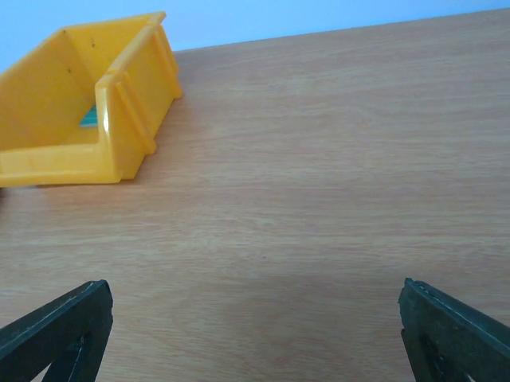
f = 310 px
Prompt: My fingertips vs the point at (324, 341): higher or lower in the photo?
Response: higher

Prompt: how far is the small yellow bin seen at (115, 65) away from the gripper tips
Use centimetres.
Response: 20.7 cm

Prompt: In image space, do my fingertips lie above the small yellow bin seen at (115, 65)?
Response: no

